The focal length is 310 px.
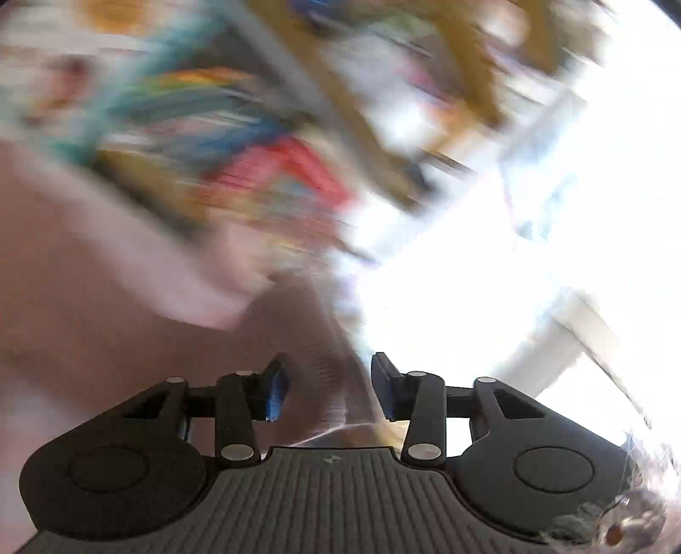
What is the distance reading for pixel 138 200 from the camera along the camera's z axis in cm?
36.9

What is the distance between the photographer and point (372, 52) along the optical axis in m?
0.367

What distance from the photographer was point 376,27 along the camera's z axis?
1.145 feet

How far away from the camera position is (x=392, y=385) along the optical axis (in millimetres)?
94

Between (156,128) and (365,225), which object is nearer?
(156,128)

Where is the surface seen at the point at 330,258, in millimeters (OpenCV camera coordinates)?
(1, -50, 621)

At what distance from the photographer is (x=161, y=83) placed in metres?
0.340

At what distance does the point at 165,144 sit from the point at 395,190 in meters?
0.468

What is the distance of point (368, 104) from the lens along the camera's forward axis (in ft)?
1.388

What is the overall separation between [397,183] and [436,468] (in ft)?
2.072

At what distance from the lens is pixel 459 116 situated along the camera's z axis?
0.569 metres

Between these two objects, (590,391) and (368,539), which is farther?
(590,391)

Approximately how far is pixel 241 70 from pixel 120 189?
247mm

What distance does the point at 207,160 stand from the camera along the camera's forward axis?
1.495 ft

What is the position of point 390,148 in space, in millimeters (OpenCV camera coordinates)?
(104, -229, 503)

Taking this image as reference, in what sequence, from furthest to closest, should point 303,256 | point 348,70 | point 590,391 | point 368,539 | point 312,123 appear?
point 590,391
point 303,256
point 312,123
point 348,70
point 368,539

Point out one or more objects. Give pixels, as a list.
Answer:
- brown sleeve cloth [328,375]

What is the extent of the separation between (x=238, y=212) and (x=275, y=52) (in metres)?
0.288
